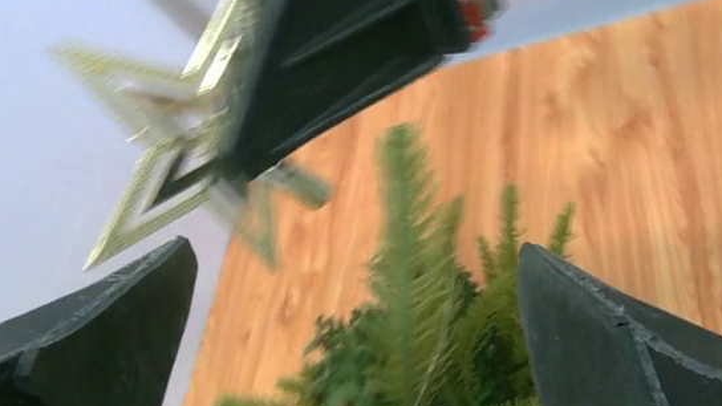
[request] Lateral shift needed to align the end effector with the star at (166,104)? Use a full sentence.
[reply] In the left-right direction, the star at (166,104) is displaced from the claw by 5.1 centimeters left.
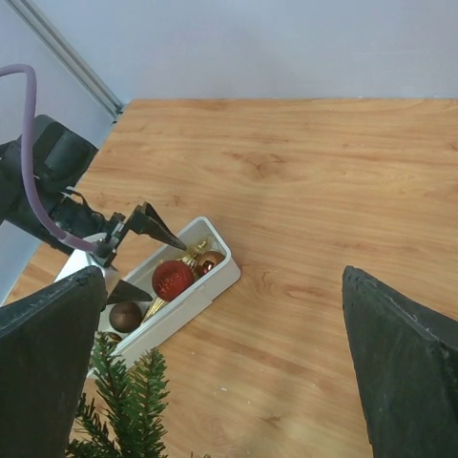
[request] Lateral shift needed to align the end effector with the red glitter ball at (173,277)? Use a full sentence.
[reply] In the left-right direction, the red glitter ball at (173,277) is displaced from the claw by 7.8 centimeters left.
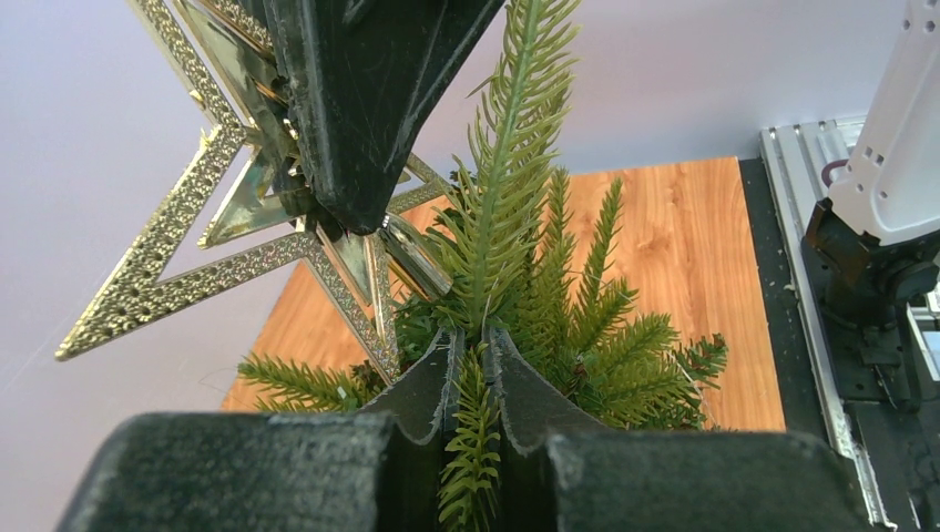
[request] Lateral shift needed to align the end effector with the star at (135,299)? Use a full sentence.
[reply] In the left-right direction, the star at (135,299) is displaced from the claw by 3.8 centimeters left.
